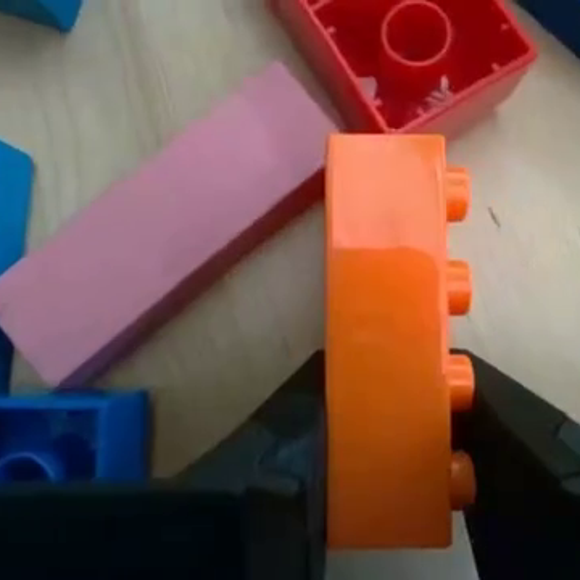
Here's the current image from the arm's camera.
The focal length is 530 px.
With the camera turning rightward, would whatever is at the centre of the current view leave the shot earlier or later than the pink bar at (147, 247)?
(A) earlier
(B) later
Answer: (B)
From the camera's view, a person staring at the orange block at (398, 381) hears 'look at the pink bar at (147, 247)'. Which way do they turn, right or left?
(A) right
(B) left
Answer: (B)
With x growing to the right, is centre_x minus the orange block at (398, 381)'s x less than zero?
(A) yes
(B) no
Answer: (A)
